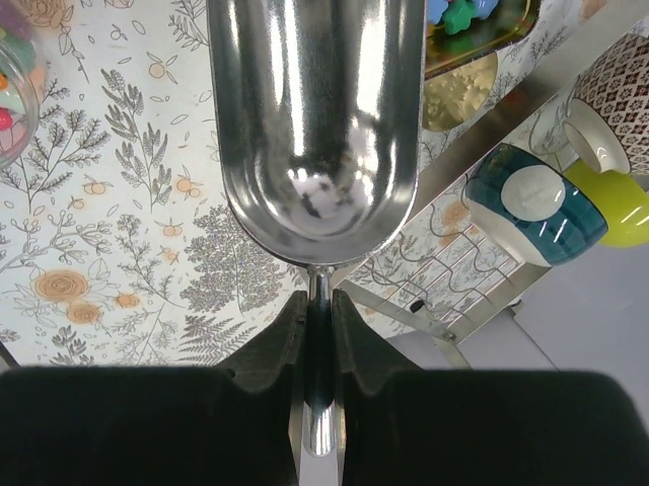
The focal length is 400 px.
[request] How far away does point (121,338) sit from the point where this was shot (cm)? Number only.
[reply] 40.7
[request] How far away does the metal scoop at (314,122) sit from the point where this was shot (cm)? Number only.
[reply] 11.1
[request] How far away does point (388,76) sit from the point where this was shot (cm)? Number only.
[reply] 10.9
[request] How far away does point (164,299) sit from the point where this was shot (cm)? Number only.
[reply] 39.1
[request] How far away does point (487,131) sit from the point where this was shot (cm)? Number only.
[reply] 29.7
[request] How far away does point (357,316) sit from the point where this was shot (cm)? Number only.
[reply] 11.4
